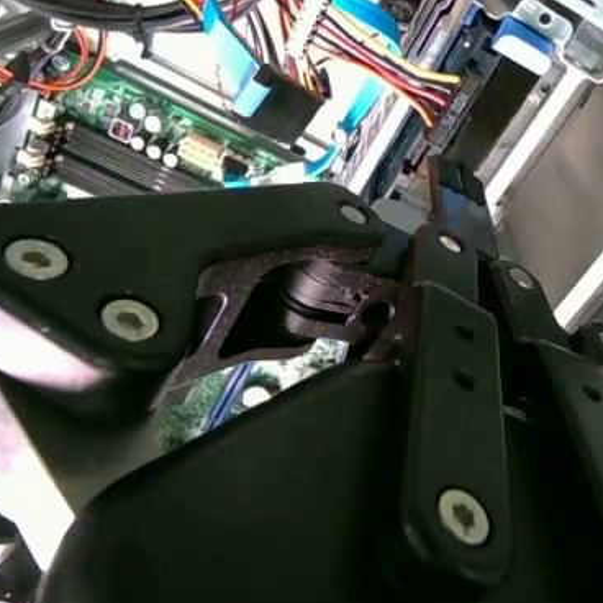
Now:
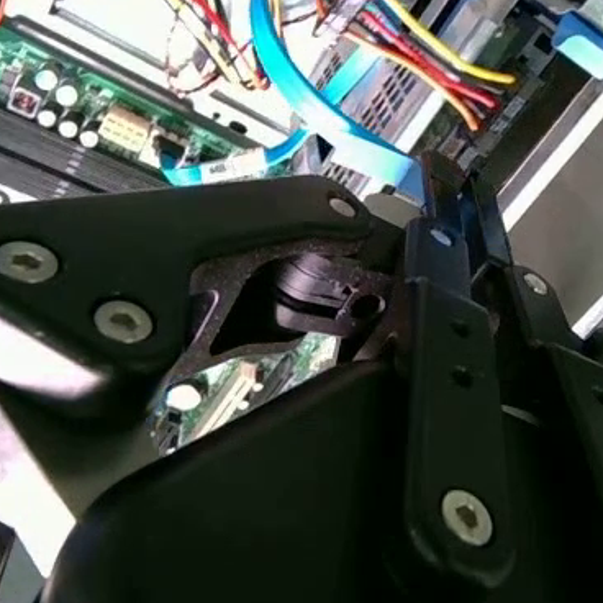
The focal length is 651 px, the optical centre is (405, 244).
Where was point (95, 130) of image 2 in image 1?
[175, 152]
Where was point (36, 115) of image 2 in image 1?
[130, 141]
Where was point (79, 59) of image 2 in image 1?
[165, 94]
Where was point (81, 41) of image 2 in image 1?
[167, 79]
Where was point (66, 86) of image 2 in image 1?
[153, 116]
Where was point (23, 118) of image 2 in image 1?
[121, 144]
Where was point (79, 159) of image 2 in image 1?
[164, 178]
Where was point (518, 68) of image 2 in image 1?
[469, 70]
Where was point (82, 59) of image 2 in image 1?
[168, 94]
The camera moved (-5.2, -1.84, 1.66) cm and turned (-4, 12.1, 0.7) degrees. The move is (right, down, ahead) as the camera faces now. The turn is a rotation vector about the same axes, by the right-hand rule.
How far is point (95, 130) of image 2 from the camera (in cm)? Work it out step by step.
Same point in image 1: (175, 152)
Lens distortion: small
Without the rotation = (175, 152) rotated by (4, -12.1, -0.7) degrees = (-1, 96)
Disparity in x = -1 - 95 = -96 px
Pixels from centre = -1 - 405 = -406 px
Depth = (focal length × move right - pixels from centre × move ahead) / disparity = (651 × (-5.2) - (-406) × 1.66) / (-96) = (-3385.2 - (-673.96)) / (-96) = -2711.24 / (-96) = 28.2 cm
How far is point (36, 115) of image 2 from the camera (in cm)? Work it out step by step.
Same point in image 1: (130, 141)
Lens distortion: small
Without the rotation = (130, 141) rotated by (4, -12.1, -0.7) degrees = (-59, 82)
Disparity in x = -59 - 36 = -95 px
Pixels from centre = -59 - 405 = -464 px
Depth = (focal length × move right - pixels from centre × move ahead) / disparity = (651 × (-5.2) - (-464) × 1.66) / (-95) = (-3385.2 - (-770.24)) / (-95) = -2614.96 / (-95) = 27.5 cm
